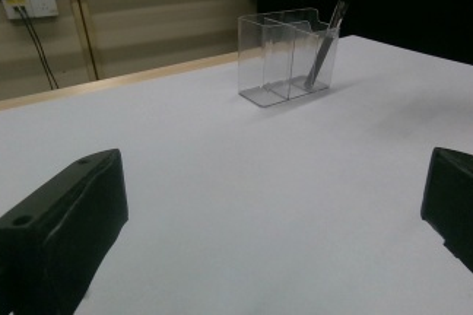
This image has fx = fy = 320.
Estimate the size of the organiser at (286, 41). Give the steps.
Physical size ≈ 13.0 cm
Edges: (238, 57), (333, 57)
Size in the image = 333 − 238 = 95 px
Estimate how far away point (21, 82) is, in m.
1.279
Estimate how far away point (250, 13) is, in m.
1.885
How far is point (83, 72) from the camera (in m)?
1.433
